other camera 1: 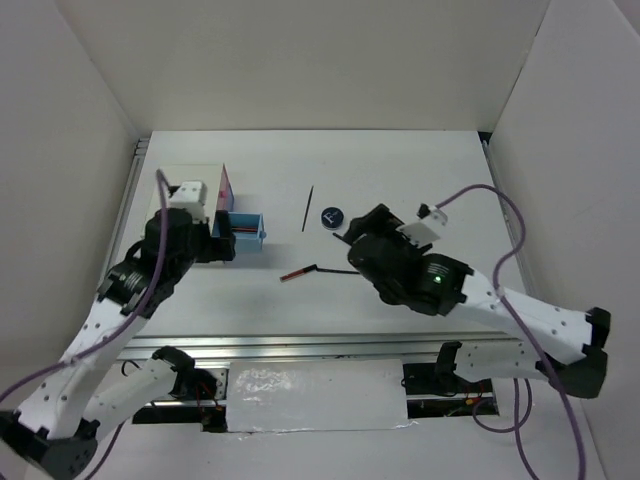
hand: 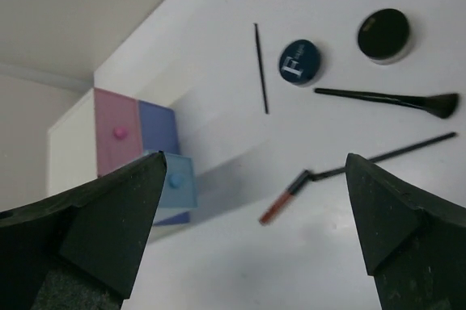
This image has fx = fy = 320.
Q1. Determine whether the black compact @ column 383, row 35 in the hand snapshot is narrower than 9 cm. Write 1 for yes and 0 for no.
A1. 1

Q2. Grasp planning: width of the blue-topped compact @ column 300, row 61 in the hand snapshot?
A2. 6.2 cm

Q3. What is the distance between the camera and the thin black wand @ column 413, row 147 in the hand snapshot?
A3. 35.3 cm

